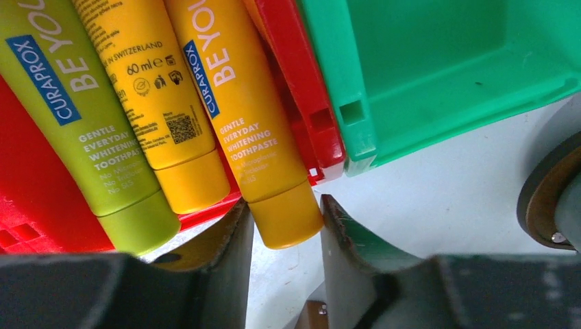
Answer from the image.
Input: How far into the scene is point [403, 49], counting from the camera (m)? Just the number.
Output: 0.162
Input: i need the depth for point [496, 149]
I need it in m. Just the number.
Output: 0.199
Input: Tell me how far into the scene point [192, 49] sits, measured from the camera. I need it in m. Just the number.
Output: 0.112
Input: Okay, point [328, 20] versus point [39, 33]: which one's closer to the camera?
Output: point [328, 20]
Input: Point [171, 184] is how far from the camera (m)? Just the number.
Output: 0.126
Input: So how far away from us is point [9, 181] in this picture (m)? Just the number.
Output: 0.100
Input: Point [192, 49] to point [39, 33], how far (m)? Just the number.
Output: 0.054
